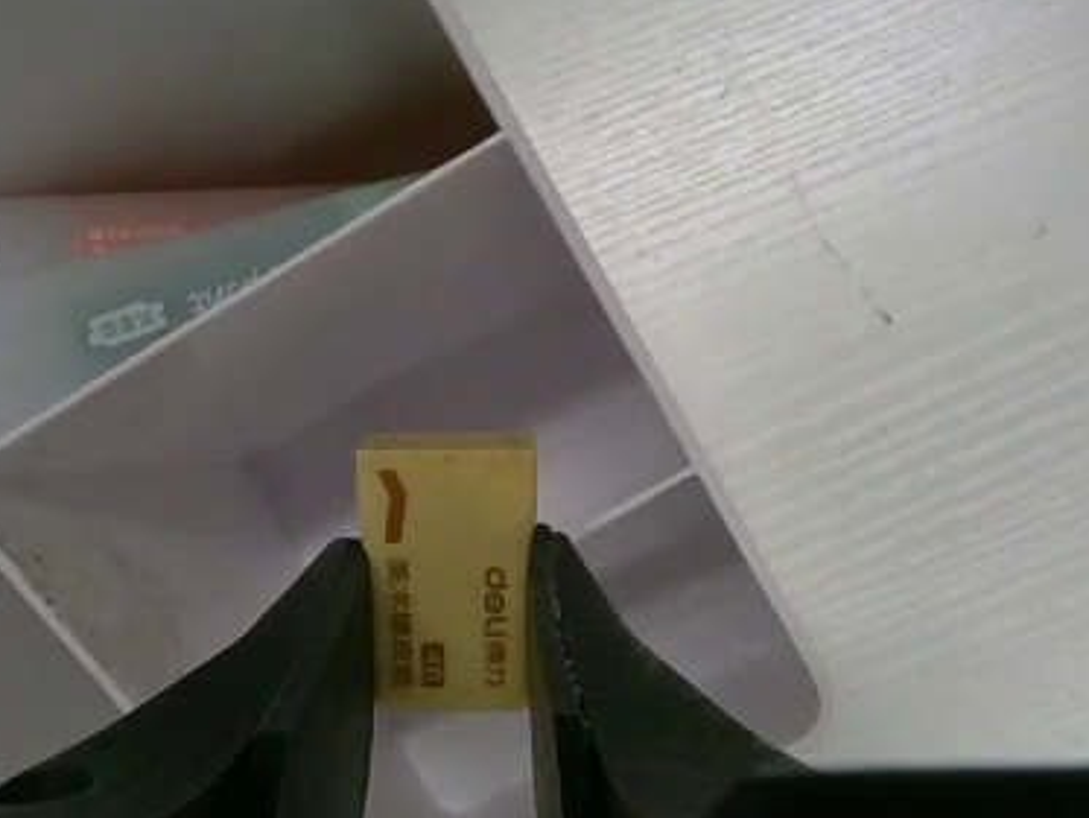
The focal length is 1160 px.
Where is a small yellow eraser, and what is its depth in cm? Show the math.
Location: (448, 503)
Edges: (446, 436), (446, 708)
Apparent size = 708 − 436 = 272 px
Physical size ≈ 3.2 cm
Distance = focal length × physical size ÷ apparent size = 1160 × 3.2 ÷ 272 = 13.6 cm
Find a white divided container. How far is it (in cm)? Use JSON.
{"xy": [208, 16], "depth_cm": 16.3}
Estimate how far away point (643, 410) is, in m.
0.254
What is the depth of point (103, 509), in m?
0.194
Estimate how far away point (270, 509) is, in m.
0.266
